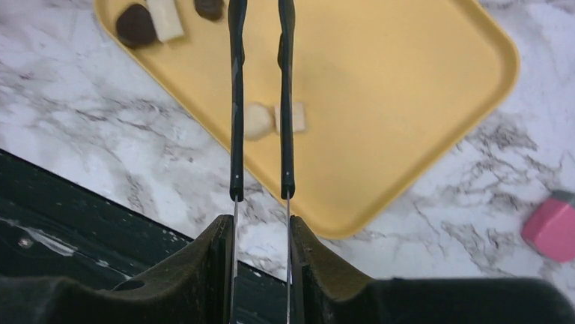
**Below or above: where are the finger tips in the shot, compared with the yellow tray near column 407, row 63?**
The finger tips appear below the yellow tray near column 407, row 63 in the shot.

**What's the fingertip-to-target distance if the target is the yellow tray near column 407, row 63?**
approx 20.4 cm

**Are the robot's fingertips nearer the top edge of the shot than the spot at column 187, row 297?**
Yes.

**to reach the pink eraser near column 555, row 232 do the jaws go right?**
yes

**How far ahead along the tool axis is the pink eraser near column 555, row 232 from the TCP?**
About 5.8 cm, forward only.

